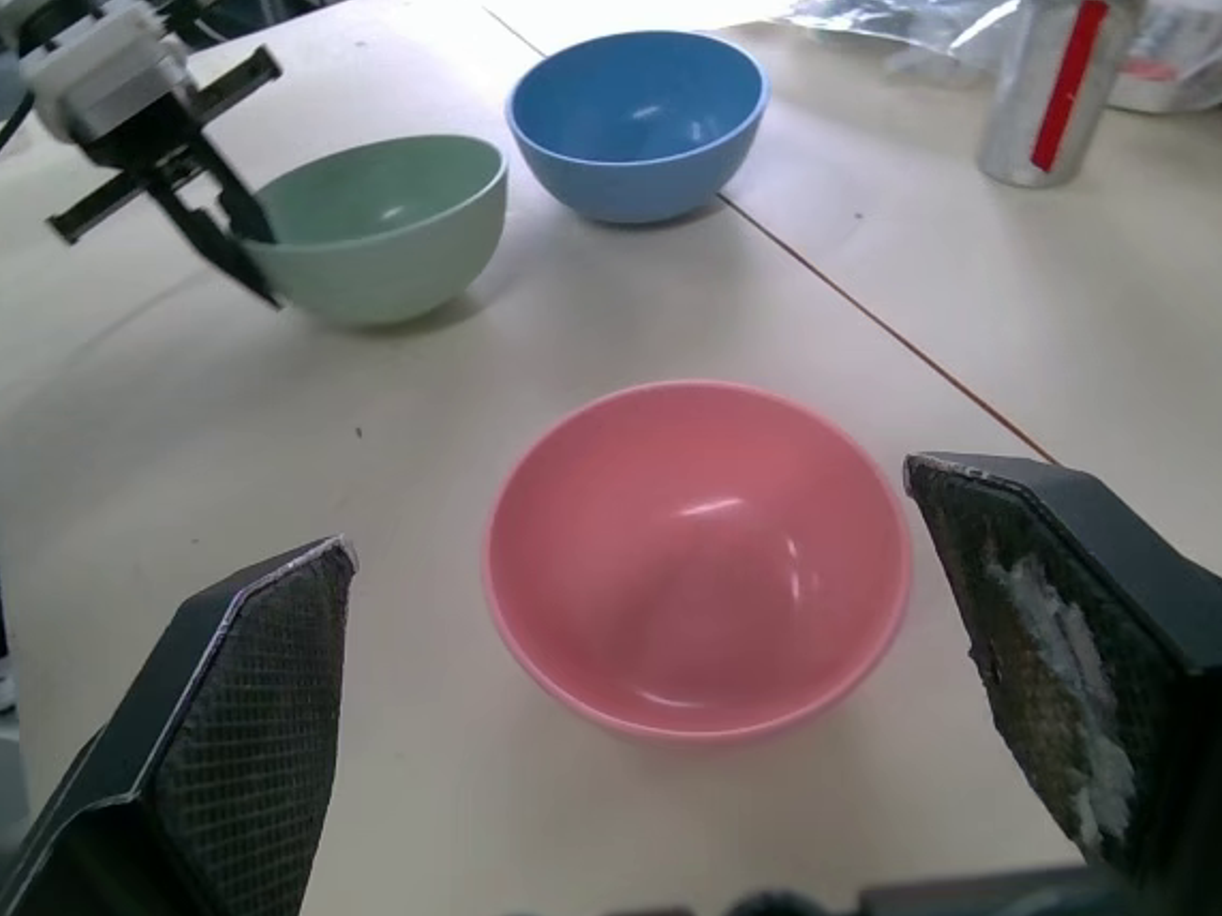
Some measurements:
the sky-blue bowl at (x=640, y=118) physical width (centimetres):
12.6
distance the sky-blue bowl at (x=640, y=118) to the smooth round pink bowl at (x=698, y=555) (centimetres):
31.3
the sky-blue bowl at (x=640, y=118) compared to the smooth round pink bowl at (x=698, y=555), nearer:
smooth round pink bowl
